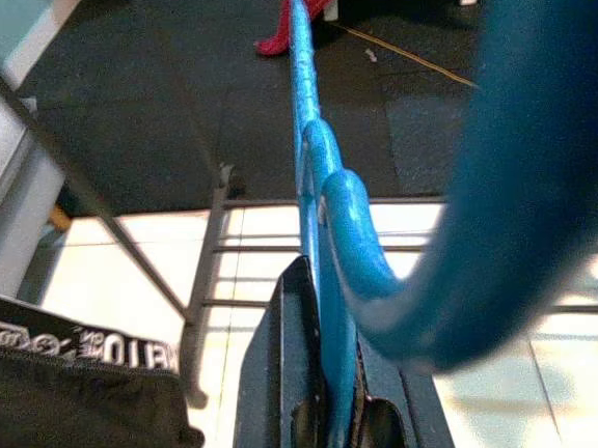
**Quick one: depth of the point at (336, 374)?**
7 cm

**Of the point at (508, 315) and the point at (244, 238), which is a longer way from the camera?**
the point at (244, 238)

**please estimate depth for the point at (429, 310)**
6 cm

